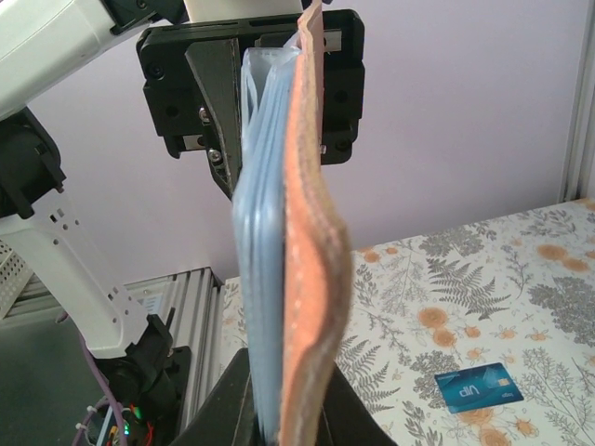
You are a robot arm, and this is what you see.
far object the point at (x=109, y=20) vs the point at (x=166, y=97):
the point at (x=109, y=20)
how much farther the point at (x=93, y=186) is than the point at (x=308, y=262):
25.3 in
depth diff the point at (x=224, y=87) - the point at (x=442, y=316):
-17.5 in
